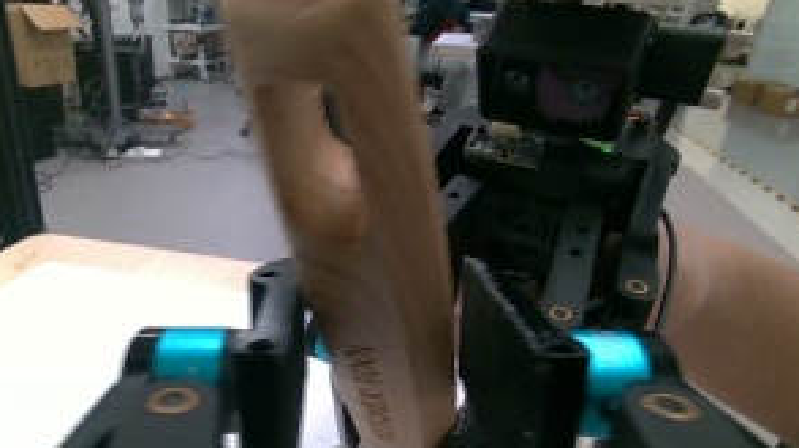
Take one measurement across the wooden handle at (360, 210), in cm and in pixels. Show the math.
Actual span ~ 2.5 cm
Endpoints: (287, 229), (435, 192)
Span in pixels = sqrt((435 - 287)**2 + (229 - 192)**2) = 153 px
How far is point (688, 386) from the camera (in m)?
0.072
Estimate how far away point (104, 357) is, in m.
0.448
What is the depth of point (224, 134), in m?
3.745
